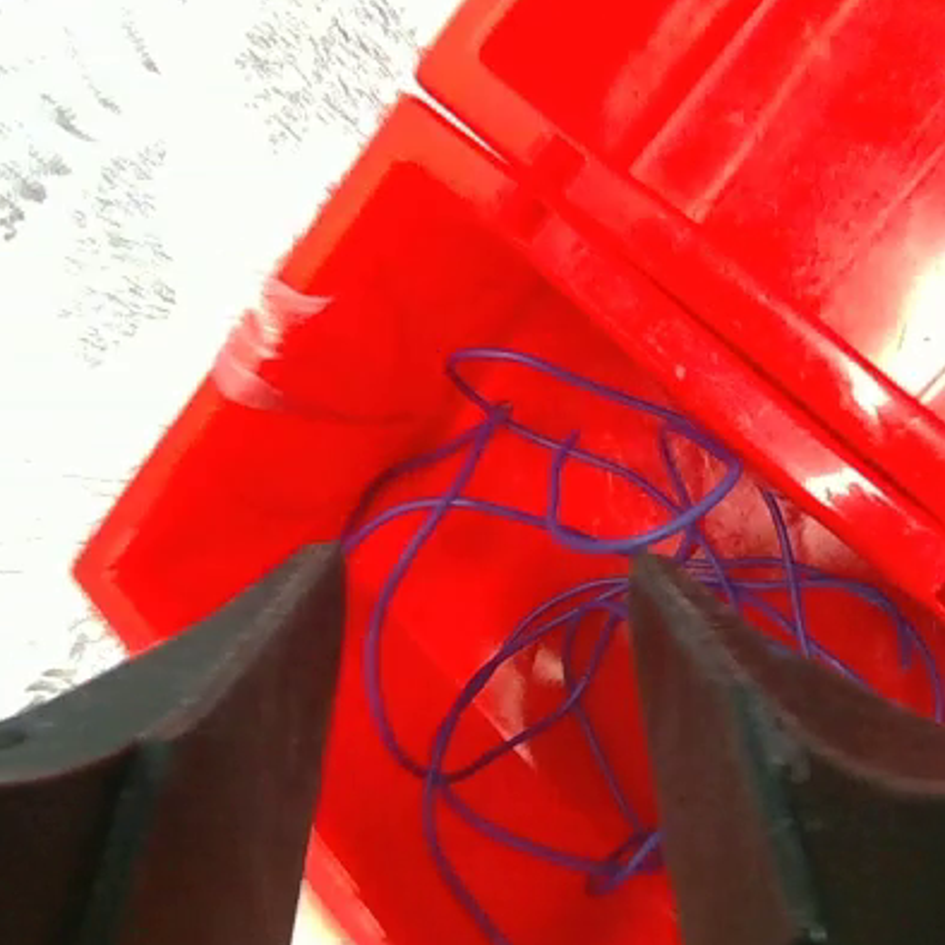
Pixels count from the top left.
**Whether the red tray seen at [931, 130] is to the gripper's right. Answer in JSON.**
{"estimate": true}

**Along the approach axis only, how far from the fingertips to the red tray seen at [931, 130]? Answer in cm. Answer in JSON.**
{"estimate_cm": 9.9}

